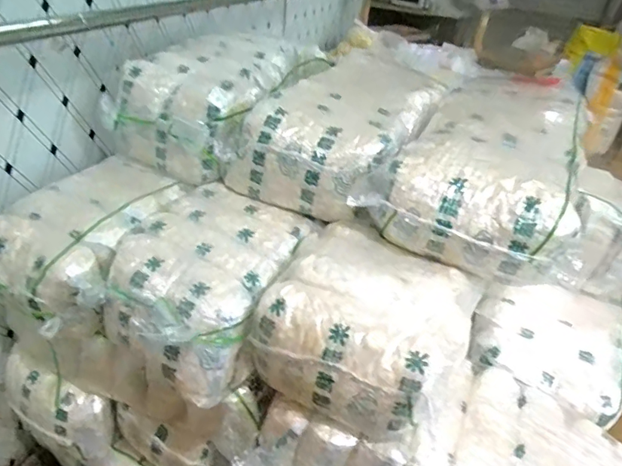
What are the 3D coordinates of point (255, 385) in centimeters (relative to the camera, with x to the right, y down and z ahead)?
(-9.9, 27.2, 80.8)

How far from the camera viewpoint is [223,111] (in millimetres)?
900

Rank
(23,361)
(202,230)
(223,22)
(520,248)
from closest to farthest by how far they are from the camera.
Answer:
(520,248)
(202,230)
(23,361)
(223,22)

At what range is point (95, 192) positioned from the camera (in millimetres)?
939

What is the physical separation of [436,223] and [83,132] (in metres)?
0.819

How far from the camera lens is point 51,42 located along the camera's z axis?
0.865m

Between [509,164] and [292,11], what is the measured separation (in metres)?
1.575

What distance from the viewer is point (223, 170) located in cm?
93.6

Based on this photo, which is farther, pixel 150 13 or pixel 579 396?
pixel 150 13

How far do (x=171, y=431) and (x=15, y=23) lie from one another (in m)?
0.812

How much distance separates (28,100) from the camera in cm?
89.2

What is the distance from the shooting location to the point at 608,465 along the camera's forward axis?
73.4cm

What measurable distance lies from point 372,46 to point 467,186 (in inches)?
71.01

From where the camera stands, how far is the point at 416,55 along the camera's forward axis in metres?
2.316

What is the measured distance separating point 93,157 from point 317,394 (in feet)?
2.622

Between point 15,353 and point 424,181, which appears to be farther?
point 15,353

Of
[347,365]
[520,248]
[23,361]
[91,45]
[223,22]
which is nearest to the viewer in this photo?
[347,365]

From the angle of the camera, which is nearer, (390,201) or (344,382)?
(344,382)

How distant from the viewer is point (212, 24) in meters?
1.323

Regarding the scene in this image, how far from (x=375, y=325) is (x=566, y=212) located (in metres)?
0.329

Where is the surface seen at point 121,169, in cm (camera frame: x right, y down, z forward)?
(-41.6, -13.8, 99.0)

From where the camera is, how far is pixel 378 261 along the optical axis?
0.742 m

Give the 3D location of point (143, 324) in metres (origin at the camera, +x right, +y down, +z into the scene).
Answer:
(-0.227, 0.124, 0.608)
